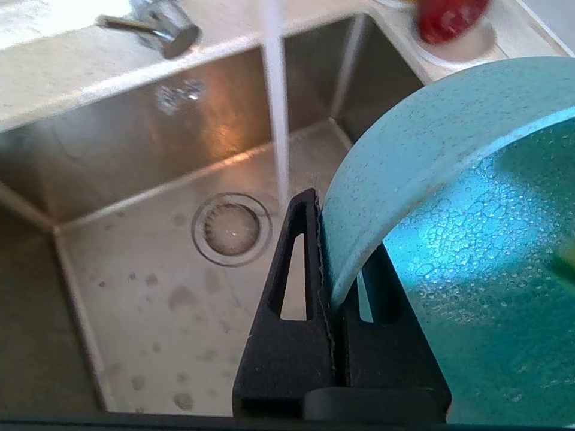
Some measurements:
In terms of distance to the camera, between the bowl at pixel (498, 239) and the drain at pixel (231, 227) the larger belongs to the drain.
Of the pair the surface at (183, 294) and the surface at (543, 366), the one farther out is the surface at (183, 294).
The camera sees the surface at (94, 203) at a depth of 0.552 metres.
